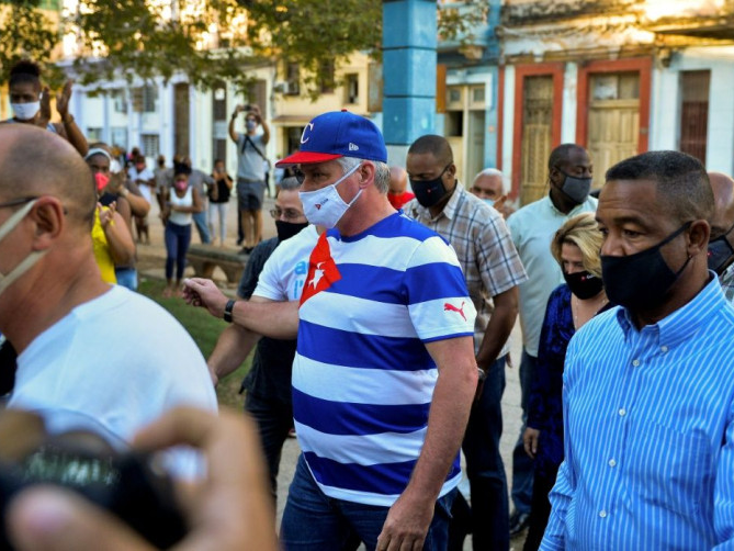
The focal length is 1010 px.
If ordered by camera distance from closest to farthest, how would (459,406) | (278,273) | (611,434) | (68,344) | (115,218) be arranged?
1. (68,344)
2. (611,434)
3. (459,406)
4. (278,273)
5. (115,218)

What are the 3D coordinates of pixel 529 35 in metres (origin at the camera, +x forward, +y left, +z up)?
(26.07, -4.17, 6.16)

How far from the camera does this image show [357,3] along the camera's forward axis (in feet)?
46.4

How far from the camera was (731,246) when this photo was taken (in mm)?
3769

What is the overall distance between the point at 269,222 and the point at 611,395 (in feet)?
73.6

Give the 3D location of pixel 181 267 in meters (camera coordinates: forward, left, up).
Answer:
(13.53, 2.48, 0.11)

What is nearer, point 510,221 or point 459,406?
point 459,406

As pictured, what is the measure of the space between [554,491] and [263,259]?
2564 mm

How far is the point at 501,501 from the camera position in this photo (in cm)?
494

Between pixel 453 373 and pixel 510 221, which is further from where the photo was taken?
pixel 510 221

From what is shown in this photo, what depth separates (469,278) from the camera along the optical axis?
5.19 m

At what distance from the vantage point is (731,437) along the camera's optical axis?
220 cm

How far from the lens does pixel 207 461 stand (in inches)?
42.1

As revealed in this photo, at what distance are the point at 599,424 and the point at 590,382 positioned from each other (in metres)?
0.14

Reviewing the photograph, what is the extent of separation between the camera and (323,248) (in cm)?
362

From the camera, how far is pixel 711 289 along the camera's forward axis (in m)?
2.47

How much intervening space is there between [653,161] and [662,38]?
21876 mm

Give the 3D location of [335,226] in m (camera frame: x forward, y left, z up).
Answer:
(3.57, 0.11, 0.17)

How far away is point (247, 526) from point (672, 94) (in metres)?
23.6

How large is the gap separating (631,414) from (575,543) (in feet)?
1.36

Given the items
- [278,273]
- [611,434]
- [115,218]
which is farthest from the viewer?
[115,218]

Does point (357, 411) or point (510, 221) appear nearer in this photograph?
point (357, 411)

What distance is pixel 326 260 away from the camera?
3.53 m
